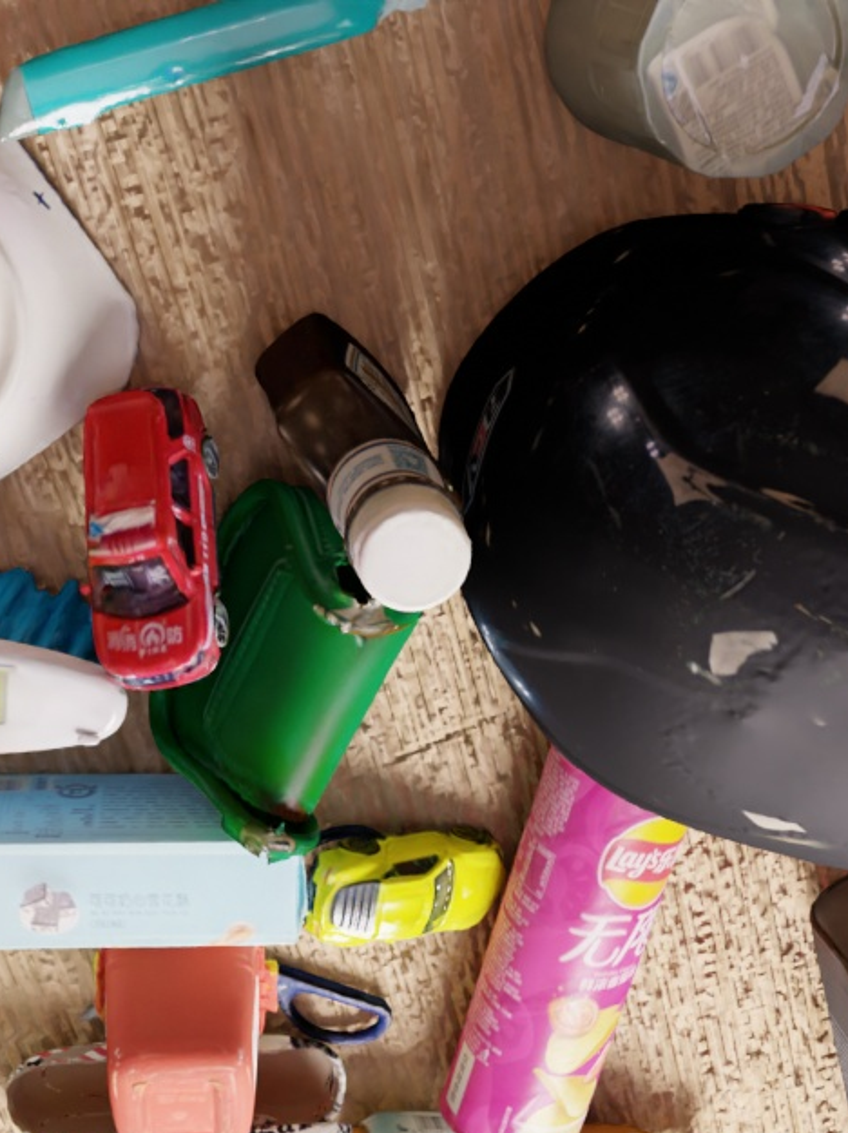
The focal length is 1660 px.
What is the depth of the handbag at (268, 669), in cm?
66.4
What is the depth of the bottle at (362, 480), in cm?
59.2
